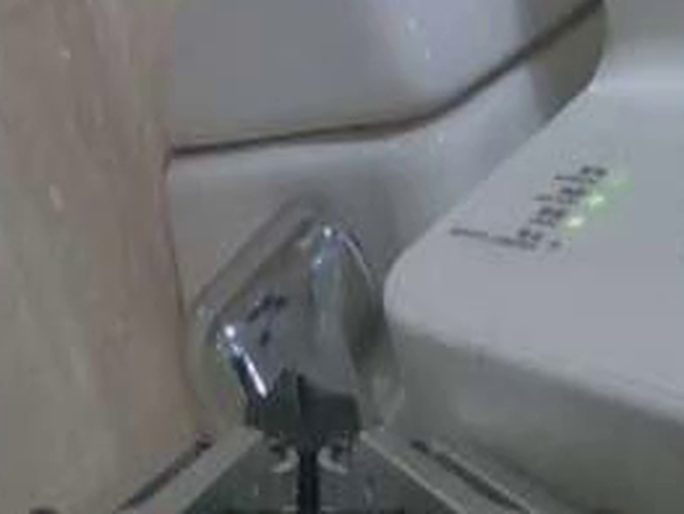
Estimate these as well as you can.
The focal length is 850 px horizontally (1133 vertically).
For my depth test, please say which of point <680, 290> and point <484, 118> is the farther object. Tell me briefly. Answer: Point <484, 118> is further.
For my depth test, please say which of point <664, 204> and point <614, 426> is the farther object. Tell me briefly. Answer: Point <664, 204> is further.
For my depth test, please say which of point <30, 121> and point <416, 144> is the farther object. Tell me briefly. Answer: Point <30, 121> is further.
